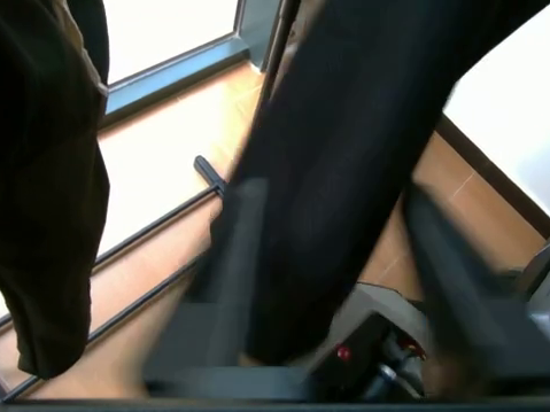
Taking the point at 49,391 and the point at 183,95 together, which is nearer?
the point at 49,391

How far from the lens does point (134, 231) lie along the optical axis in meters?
1.148

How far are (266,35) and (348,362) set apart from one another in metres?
1.175

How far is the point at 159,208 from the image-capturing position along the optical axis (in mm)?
1195

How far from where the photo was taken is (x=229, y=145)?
52.99 inches

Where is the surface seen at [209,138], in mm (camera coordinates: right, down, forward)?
(-230, -240, 1339)

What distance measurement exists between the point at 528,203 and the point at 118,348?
155.9 centimetres

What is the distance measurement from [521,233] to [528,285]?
135.0 centimetres

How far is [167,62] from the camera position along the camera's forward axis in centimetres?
139.3

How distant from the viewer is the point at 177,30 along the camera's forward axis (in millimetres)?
1349

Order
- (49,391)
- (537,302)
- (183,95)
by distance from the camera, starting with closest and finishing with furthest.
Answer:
(537,302) < (49,391) < (183,95)

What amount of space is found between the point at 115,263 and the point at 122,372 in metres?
0.296

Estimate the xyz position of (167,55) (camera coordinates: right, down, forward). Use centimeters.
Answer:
(-39.5, -55.5, 139.9)

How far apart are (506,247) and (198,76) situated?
1.383 m

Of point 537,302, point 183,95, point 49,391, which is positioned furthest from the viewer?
point 183,95

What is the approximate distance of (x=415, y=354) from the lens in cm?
97.3

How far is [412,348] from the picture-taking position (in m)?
0.961

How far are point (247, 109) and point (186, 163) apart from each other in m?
0.331

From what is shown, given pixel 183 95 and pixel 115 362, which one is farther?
pixel 183 95

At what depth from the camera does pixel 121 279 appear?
3.560 ft

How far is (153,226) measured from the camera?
45.56 inches

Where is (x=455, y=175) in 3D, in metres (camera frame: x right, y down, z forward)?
(0.768, -0.133, 1.531)
